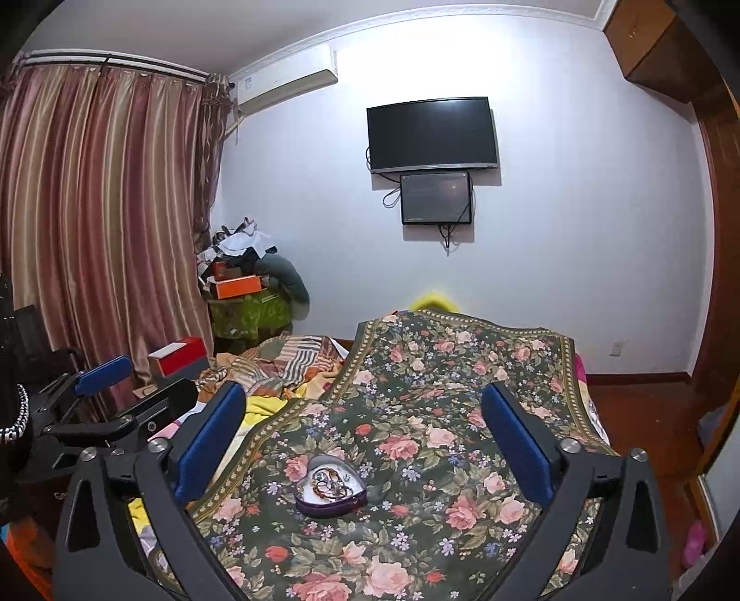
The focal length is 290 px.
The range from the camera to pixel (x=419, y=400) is 587 mm.
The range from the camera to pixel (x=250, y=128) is 1782 mm.
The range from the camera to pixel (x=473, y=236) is 1437 mm.
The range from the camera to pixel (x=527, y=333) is 846 mm.
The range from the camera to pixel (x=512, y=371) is 718 mm.
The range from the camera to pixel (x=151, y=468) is 54 mm.
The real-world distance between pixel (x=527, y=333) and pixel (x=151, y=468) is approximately 1008 mm.
